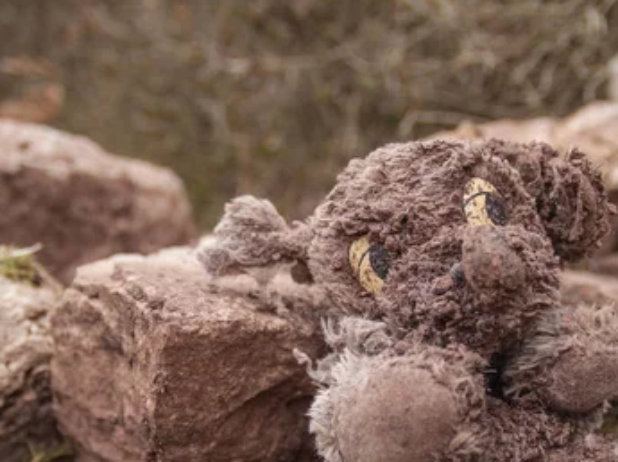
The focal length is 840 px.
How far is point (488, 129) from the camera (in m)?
0.83
